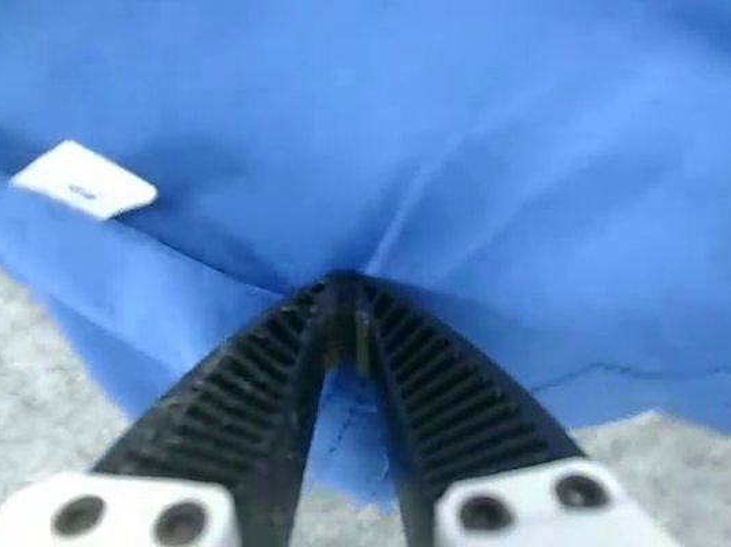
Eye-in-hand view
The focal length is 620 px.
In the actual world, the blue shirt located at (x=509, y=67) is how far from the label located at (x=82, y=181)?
8.8cm
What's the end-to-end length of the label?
2.3cm
